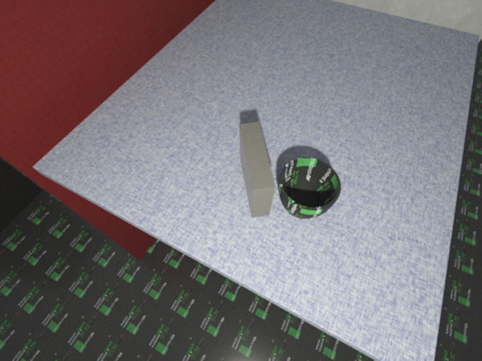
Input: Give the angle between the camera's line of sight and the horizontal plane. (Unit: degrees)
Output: 59
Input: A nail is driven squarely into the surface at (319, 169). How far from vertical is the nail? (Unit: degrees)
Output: 85
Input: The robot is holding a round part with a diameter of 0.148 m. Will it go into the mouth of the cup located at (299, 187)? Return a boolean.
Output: false
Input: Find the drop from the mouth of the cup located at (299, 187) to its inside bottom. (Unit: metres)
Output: 0.071
